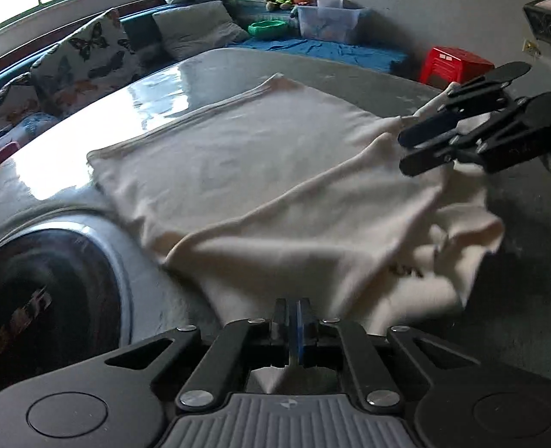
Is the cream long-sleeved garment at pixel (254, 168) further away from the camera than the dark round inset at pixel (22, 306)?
yes

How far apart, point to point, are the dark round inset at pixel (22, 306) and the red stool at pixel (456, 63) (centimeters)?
169.4 centimeters

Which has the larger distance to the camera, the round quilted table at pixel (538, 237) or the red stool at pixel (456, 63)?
the red stool

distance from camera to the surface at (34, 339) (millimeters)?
171 millimeters

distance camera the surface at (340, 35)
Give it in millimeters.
1798 millimeters

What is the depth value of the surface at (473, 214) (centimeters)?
20.5 centimeters

